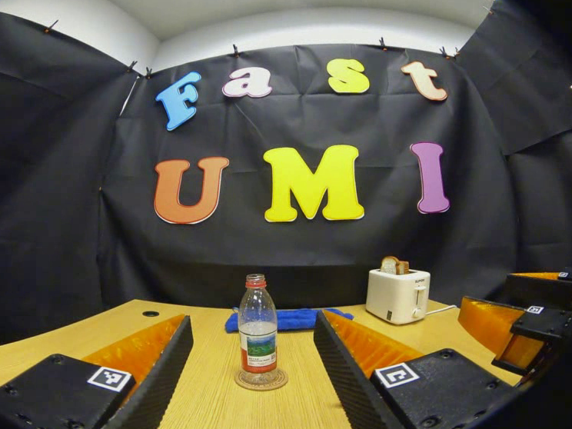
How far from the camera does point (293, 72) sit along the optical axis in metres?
0.986

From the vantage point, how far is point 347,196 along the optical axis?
0.810 meters

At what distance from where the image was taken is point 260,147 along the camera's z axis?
0.880 metres

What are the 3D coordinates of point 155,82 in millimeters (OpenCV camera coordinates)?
(-705, -855, 1052)

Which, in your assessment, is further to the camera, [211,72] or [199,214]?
[211,72]

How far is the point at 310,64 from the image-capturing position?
99.0 cm

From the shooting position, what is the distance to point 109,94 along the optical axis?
0.850m

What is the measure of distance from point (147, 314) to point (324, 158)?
2.730 feet

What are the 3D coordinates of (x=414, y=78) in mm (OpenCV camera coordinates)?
(683, -774, 945)

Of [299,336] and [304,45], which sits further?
[304,45]

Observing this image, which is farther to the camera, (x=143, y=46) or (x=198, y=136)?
(x=143, y=46)

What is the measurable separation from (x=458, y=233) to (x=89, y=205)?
1439mm

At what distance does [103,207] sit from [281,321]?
84.0 centimetres

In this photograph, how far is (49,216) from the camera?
0.554m

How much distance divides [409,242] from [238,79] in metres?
1.085

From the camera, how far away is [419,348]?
0.412m

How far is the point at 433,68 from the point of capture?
37.69 inches

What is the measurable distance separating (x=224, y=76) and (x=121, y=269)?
3.663 feet

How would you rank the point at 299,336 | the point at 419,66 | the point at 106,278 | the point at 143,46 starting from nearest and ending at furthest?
the point at 299,336 → the point at 106,278 → the point at 419,66 → the point at 143,46

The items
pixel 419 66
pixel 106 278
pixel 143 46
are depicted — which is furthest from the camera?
pixel 143 46

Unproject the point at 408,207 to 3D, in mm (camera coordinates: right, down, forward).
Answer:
(431, -26, 785)

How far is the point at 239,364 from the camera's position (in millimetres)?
393

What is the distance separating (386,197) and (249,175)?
0.487m
